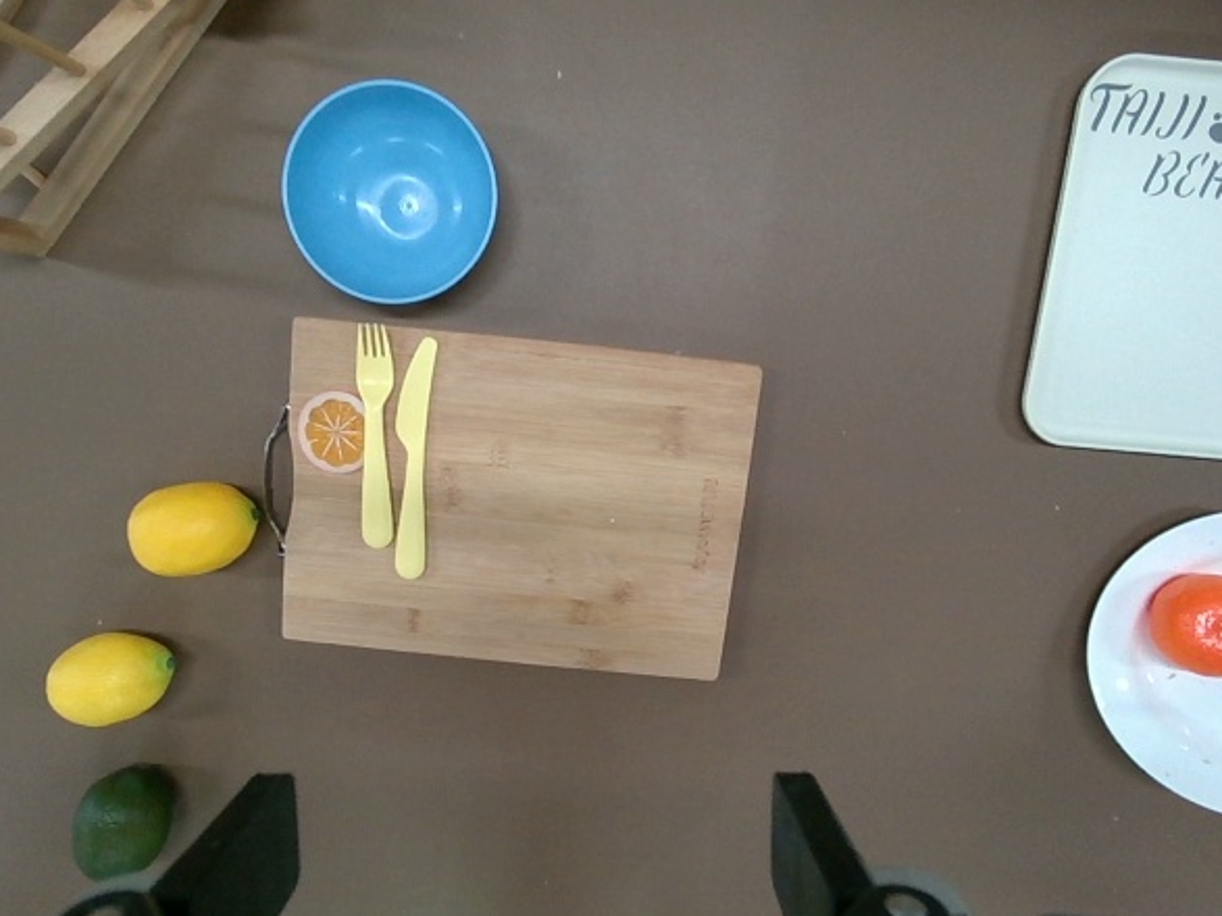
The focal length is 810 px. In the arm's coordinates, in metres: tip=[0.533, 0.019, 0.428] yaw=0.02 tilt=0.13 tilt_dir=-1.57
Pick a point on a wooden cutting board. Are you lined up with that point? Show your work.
Wooden cutting board: pixel (588, 467)
Going straight down, the gripper lands at: (574, 442)
Offset right in the image ≈ 0.009 m
Offset up in the image ≈ -0.018 m
Image right, in the arm's axes = (cos(yaw), sin(yaw)) = (cos(0.02), sin(0.02)) = (1.000, 0.020)
Image up, in the arm's axes = (-sin(yaw), cos(yaw)) = (-0.020, 1.000)
Move = offset right × image right + offset up × image up = 0.009 × (1.000, 0.020) + (-0.018) × (-0.020, 1.000) = (0.009, -0.018) m
New position = tip + move = (0.533, 0.019) + (0.009, -0.018) = (0.542, 0.001) m
Distance to move = √(0.009² + (-0.018)²) = 0.02012 m
Lined up (within 0.02 m)? 0.02012 ≥ 0.02, so no
